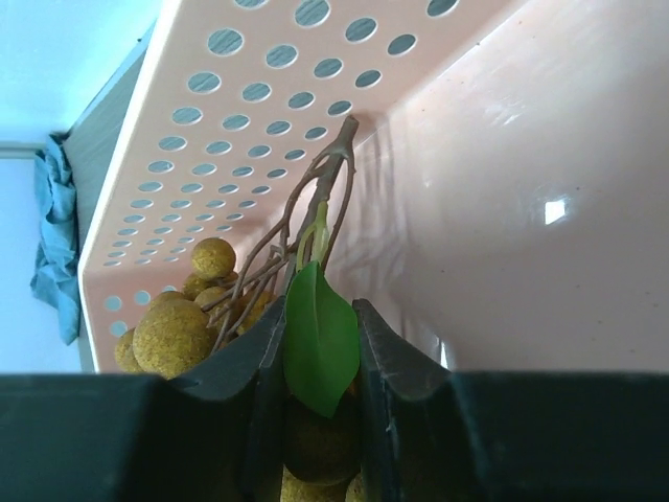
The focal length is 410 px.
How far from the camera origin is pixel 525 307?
0.120m

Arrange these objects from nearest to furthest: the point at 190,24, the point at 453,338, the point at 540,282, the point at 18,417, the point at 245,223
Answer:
the point at 18,417 < the point at 190,24 < the point at 540,282 < the point at 453,338 < the point at 245,223

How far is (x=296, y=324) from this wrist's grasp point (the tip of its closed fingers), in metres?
0.031

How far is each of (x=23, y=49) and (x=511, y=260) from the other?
511 millimetres

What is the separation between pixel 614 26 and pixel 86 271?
0.802ft

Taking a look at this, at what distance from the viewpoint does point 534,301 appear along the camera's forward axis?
117 mm

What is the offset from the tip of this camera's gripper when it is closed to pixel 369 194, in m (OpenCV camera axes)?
(0.018, -0.042, 0.013)

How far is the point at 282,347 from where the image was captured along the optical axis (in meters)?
0.103

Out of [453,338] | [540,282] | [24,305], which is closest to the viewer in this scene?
[540,282]

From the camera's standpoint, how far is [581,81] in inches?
4.00

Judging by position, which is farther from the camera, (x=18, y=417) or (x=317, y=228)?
(x=317, y=228)

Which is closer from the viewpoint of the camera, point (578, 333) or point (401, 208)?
point (578, 333)

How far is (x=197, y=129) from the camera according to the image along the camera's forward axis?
0.131 metres

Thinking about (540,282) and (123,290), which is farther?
(123,290)

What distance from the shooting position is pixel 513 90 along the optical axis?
11.4cm

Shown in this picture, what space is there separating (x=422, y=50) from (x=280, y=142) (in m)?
0.059

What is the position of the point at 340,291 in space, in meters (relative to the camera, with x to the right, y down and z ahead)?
(0.005, 0.016, 0.184)

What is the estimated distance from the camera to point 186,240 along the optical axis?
0.741 feet

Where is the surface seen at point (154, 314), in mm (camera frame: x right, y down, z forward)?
(-70, 23, 163)

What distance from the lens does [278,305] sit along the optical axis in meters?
0.131

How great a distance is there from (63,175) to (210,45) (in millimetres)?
724

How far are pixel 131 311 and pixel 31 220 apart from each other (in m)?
0.843

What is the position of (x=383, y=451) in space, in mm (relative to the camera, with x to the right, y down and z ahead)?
(8, 30, 63)

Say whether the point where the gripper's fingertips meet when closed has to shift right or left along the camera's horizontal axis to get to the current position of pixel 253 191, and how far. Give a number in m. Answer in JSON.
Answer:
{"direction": "left", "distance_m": 0.032}

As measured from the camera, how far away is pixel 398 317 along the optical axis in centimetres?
15.9

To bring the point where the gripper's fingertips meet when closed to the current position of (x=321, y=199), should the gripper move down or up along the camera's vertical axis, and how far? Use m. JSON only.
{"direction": "up", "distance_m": 0.038}

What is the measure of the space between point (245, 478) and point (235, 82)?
0.323 ft
